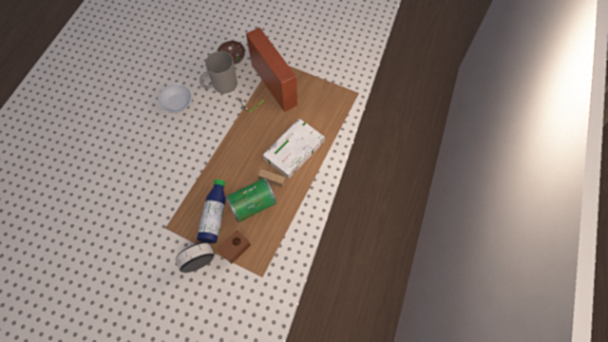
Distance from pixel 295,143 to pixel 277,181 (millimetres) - 121 millimetres
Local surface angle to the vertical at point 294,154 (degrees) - 90°
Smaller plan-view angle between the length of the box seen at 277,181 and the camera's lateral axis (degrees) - 21°
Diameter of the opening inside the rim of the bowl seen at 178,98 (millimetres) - 91 millimetres
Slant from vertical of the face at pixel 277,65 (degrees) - 90°
